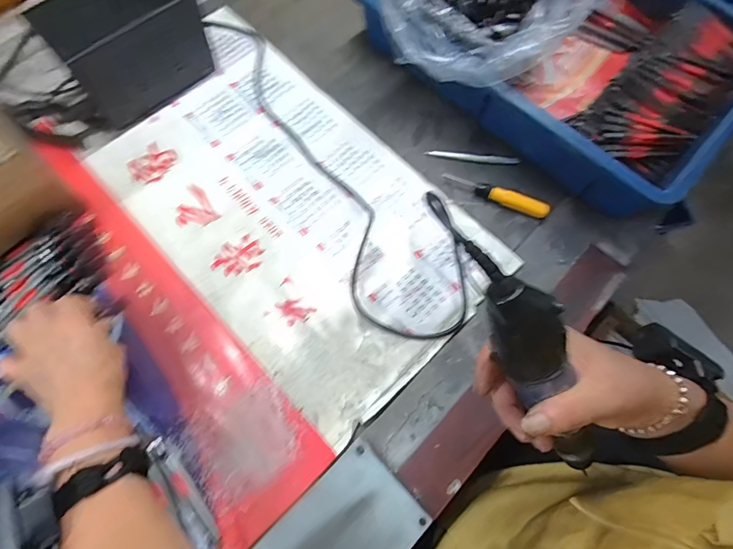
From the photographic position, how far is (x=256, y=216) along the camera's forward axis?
0.454 metres

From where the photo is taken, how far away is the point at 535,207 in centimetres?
43.7

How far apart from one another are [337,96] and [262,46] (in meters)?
0.125

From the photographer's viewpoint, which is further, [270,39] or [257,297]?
[270,39]

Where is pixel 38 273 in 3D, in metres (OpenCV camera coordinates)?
(-0.338, -0.001, 0.409)

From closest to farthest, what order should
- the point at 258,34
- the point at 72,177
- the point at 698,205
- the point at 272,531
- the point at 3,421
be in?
the point at 272,531, the point at 3,421, the point at 72,177, the point at 258,34, the point at 698,205

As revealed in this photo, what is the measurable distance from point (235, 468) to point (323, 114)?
0.406 meters

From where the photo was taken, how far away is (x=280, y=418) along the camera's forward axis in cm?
38.0

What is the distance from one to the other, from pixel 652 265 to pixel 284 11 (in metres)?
1.346

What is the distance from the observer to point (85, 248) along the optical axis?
17.01 inches

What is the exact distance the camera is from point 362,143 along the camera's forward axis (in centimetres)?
48.4

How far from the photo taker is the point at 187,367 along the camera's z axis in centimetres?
39.7

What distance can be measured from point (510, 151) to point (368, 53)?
0.218 m

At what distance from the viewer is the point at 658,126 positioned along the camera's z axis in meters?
0.408

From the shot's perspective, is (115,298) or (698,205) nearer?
(115,298)

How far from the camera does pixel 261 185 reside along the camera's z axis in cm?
46.7

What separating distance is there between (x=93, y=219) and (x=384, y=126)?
353 millimetres

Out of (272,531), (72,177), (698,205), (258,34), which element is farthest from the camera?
(698,205)

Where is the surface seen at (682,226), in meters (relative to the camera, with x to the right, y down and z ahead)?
(0.906, -0.138, 1.141)

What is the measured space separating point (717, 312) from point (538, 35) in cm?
143.7

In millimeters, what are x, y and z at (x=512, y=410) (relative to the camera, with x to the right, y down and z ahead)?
(103, 96, 281)

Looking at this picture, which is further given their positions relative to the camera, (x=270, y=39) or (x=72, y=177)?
(x=270, y=39)

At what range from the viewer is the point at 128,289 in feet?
1.388
